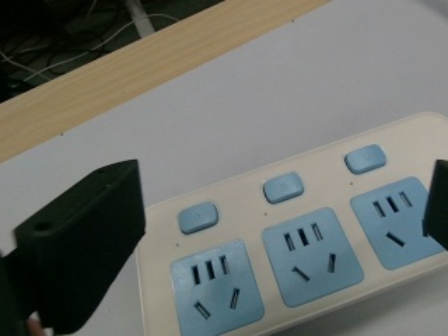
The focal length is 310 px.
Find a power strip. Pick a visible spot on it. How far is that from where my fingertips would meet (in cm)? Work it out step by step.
Where the fingertips would meet: at (287, 188), depth: about 11.4 cm
Power strip: at (296, 238), depth: about 13.1 cm
Ahead = object depth - fingertip depth = 13.1 - 11.4 = 1.7 cm
Right of the fingertips: about 0.5 cm
Down from the fingertips: about 2.3 cm
Distance = sqrt(ahead^2 + right^2 + down^2) = sqrt(1.7^2 + 0.5^2 + 2.3^2) = 2.9 cm
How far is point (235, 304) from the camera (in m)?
0.121
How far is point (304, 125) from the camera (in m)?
0.196
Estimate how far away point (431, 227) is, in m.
0.091
